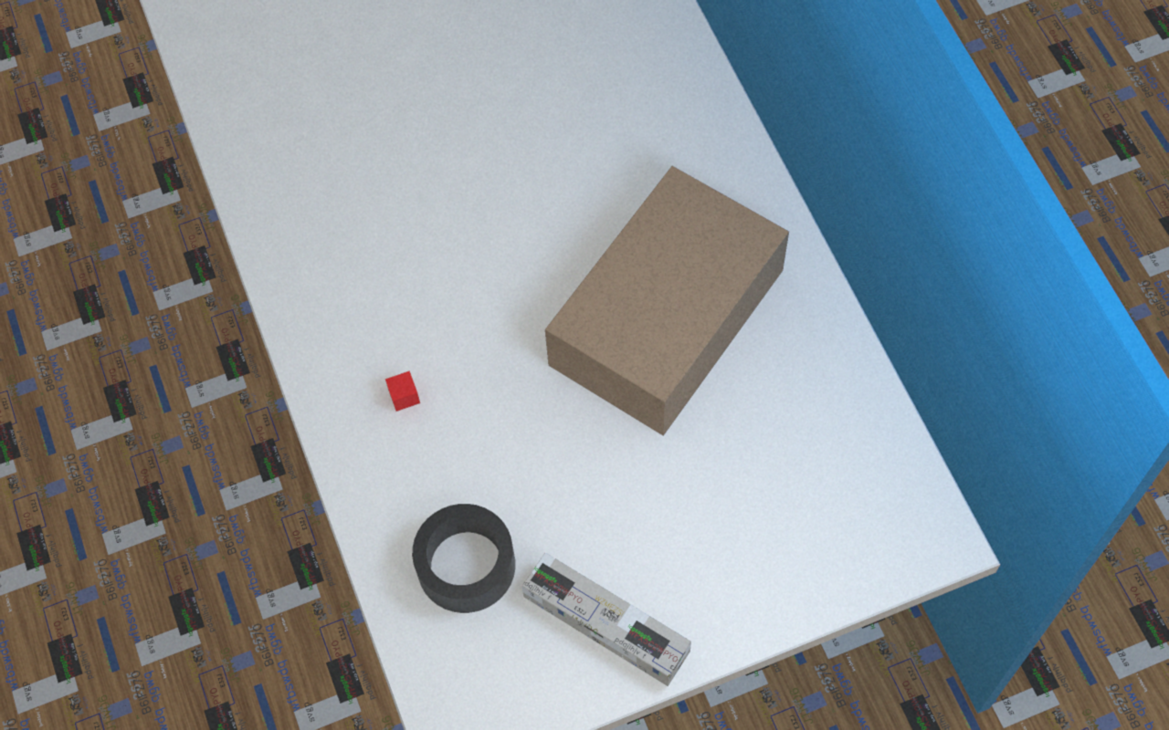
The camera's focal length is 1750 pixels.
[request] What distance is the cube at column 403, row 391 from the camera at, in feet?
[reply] Judging by eye, the cube at column 403, row 391 is 6 feet from the camera.
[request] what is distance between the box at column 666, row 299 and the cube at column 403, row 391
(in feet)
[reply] Straight-line distance, the box at column 666, row 299 to the cube at column 403, row 391: 1 foot.
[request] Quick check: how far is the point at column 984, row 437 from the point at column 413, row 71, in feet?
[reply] The distance from the point at column 984, row 437 to the point at column 413, row 71 is 3 feet.
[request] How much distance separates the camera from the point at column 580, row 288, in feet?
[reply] The camera sees the point at column 580, row 288 at a depth of 6 feet.
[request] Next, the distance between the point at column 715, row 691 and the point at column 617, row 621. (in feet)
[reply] Between the point at column 715, row 691 and the point at column 617, row 621, the distance is 3 feet.
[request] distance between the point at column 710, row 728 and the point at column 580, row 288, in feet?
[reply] Taking depth into account, the point at column 710, row 728 and the point at column 580, row 288 are 3 feet apart.
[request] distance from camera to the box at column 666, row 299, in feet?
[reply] In this image, the depth of the box at column 666, row 299 is roughly 6 feet.
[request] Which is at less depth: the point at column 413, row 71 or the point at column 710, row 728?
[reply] Between the point at column 413, row 71 and the point at column 710, row 728, the one closer to the camera is the point at column 413, row 71.
